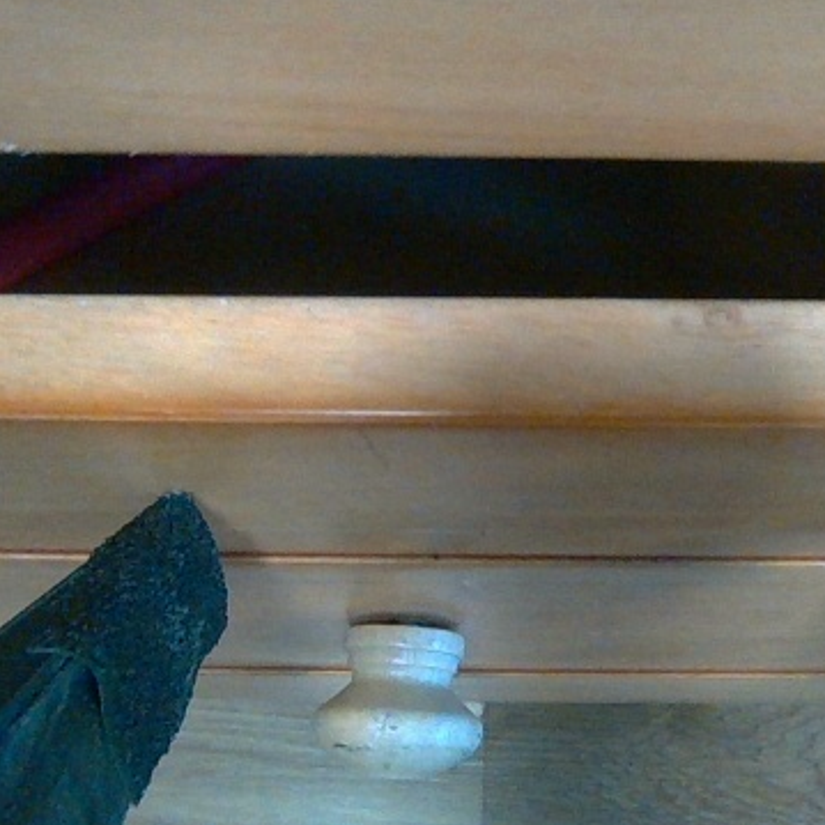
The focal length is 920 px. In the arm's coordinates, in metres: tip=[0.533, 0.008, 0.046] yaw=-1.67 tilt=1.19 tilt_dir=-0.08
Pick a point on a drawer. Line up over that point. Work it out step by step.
Drawer: pixel (474, 359)
Going straight down, the gripper lands at: (546, 524)
Error right in the image ≈ -0.007 m
Error up in the image ≈ 0.001 m
Image right, in the arm's axes = (cos(yaw), sin(yaw)) = (cos(-1.67), sin(-1.67)) = (-0.099, -0.995)
Image up, in the arm's axes = (-sin(yaw), cos(yaw)) = (0.995, -0.099)
Move = error right * image right + error up * image up = -0.007 * (-0.099, -0.995) + 0.001 * (0.995, -0.099) = (0.002, 0.007) m
Target = tip + move = (0.533, 0.008) + (0.002, 0.007) = (0.535, 0.015) m
Length of the move = sqrt(0.002^2 + 0.007^2) = 0.007 m
Lined up already (within 0.02 m)? 0.007 < 0.02, so yes
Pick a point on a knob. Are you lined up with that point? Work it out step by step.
Knob: pixel (398, 695)
Going straight down, the gripper lands at: (546, 524)
Error right in the image ≈ -0.018 m
Error up in the image ≈ -0.010 m
Image right, in the arm's axes = (cos(yaw), sin(yaw)) = (cos(-1.67), sin(-1.67)) = (-0.099, -0.995)
Image up, in the arm's axes = (-sin(yaw), cos(yaw)) = (0.995, -0.099)
Move = error right * image right + error up * image up = -0.018 * (-0.099, -0.995) + (-0.010) * (0.995, -0.099) = (-0.008, 0.019) m
Target = tip + move = (0.533, 0.008) + (-0.008, 0.019) = (0.525, 0.027) m
Length of the move = sqrt((-0.008)^2 + 0.019^2) = 0.021 m
Lined up (within 0.02 m)? 0.021 >= 0.02, so no
